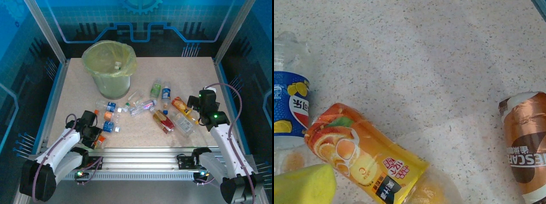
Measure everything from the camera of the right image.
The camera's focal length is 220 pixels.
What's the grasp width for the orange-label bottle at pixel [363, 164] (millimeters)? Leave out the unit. 53
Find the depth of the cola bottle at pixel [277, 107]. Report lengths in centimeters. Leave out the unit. 24.0
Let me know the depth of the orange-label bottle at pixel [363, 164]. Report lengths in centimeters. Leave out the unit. 21.4
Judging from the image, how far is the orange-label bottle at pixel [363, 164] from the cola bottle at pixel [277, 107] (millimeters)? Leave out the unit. 119
